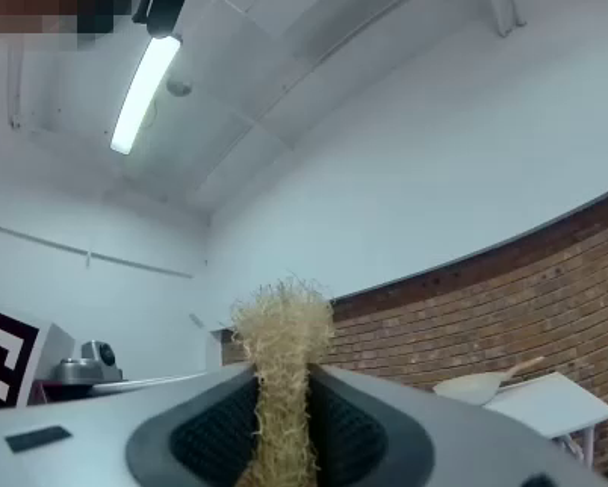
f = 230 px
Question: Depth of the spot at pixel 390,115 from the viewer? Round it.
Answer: Approximately 1.7 metres

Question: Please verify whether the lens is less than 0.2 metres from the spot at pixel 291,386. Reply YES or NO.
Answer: YES

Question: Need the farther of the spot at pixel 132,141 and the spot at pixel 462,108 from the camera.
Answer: The spot at pixel 132,141

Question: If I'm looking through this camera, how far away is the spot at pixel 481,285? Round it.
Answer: Approximately 1.1 metres

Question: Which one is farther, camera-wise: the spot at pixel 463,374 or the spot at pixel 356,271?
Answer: The spot at pixel 356,271

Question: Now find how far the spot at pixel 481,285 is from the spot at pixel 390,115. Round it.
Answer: Approximately 1.4 metres

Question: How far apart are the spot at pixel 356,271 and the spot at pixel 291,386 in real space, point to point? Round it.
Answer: Approximately 1.5 metres

